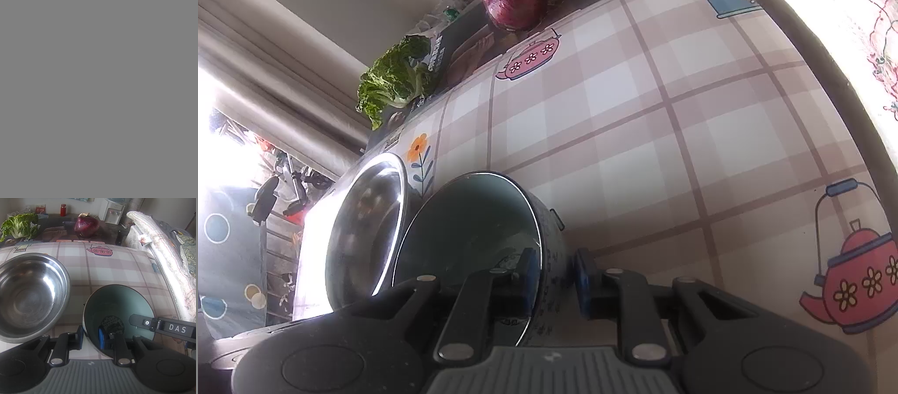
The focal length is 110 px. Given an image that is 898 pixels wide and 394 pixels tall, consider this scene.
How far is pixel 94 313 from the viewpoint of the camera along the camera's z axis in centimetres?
17.2

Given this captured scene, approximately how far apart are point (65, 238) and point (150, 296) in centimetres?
35.2

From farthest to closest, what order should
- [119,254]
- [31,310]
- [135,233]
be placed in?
[135,233], [119,254], [31,310]

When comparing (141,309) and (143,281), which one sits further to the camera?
(143,281)

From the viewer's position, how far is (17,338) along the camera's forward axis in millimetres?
114

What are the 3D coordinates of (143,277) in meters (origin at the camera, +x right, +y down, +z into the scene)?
(0.123, -0.051, 0.287)

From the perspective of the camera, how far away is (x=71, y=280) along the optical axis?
0.229 m

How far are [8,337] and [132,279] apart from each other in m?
0.277

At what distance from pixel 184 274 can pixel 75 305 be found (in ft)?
1.055

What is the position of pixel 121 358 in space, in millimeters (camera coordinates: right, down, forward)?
(15, 38, 62)

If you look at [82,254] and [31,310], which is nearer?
[31,310]

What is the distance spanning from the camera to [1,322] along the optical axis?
134mm

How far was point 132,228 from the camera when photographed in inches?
20.89

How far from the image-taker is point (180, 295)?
0.899ft

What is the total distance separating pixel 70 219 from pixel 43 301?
1.587 feet

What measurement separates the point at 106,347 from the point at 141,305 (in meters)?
0.112

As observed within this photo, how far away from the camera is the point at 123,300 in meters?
0.183

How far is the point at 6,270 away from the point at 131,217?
58.7 cm

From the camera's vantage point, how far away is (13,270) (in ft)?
0.570

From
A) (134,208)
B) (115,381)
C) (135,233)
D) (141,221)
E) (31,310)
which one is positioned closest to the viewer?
(115,381)

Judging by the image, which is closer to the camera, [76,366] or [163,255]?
[76,366]

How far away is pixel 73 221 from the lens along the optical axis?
0.464 metres

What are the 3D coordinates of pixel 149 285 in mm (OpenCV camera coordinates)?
(135, -29, 278)
